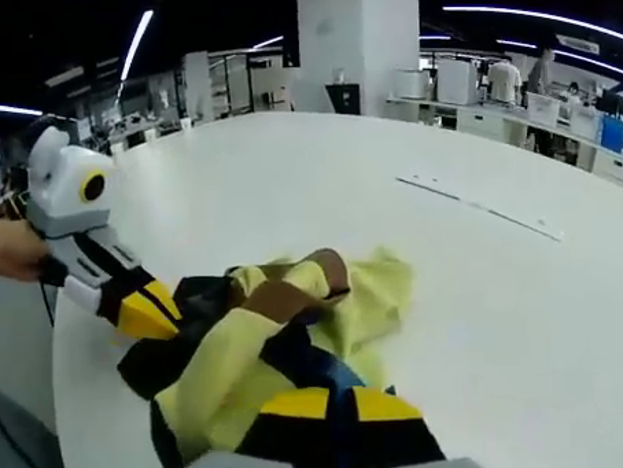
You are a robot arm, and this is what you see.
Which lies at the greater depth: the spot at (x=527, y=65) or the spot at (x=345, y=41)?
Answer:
Probably the spot at (x=527, y=65).
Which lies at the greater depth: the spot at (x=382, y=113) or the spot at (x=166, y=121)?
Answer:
Probably the spot at (x=166, y=121).
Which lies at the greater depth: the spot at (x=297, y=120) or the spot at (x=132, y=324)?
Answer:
Probably the spot at (x=297, y=120).
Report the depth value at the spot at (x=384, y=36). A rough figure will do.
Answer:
Its depth is about 2.3 meters.
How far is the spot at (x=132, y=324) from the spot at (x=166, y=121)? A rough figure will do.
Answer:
My estimate is 6.3 meters.
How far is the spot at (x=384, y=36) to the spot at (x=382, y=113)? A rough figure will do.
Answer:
Around 0.8 meters.
